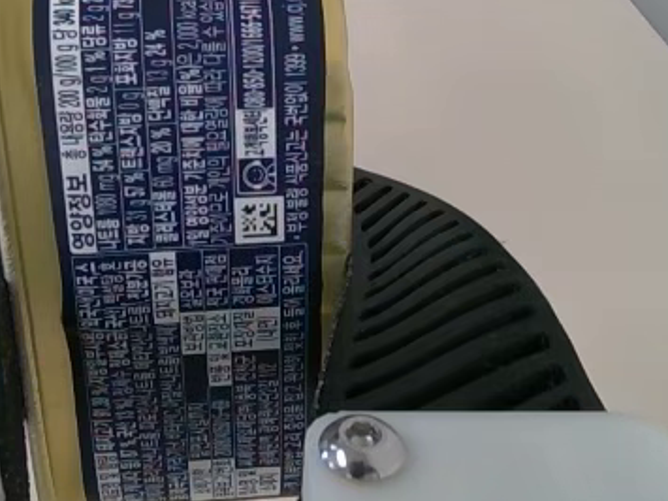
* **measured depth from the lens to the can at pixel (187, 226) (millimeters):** 95
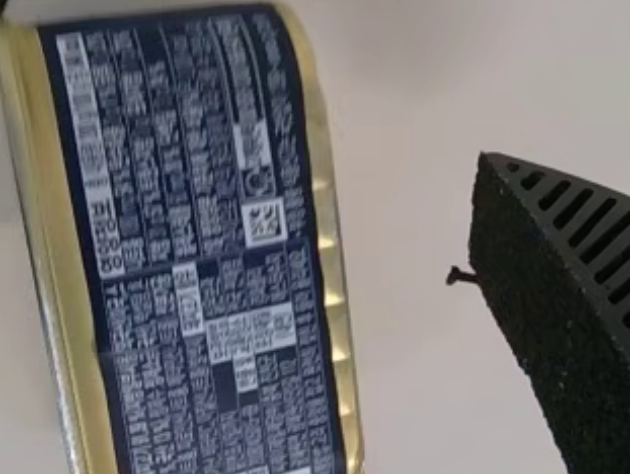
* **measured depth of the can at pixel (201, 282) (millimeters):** 123
